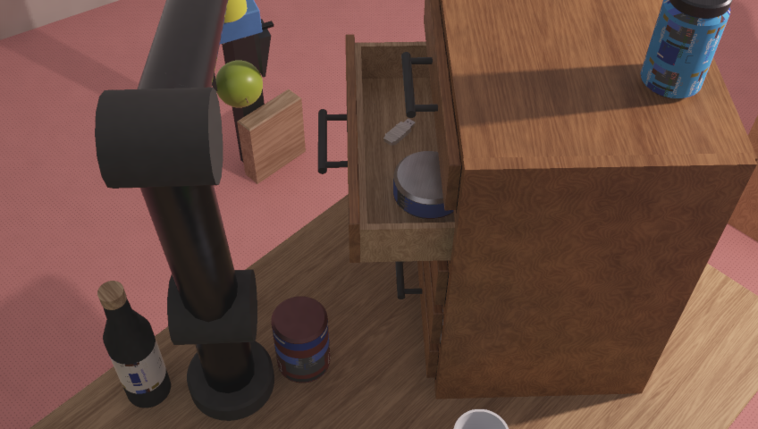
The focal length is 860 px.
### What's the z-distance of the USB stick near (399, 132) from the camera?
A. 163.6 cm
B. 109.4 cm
B

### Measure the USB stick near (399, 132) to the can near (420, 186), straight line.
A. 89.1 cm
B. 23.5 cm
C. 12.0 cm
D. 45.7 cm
C

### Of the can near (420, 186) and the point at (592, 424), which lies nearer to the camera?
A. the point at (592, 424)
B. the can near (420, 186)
B

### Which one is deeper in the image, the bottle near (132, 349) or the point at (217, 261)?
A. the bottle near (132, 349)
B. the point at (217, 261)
A

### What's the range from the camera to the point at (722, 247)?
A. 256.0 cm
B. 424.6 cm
A

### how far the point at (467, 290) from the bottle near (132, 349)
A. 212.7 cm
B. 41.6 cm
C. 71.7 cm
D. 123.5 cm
B

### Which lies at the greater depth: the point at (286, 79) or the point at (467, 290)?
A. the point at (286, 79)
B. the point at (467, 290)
A

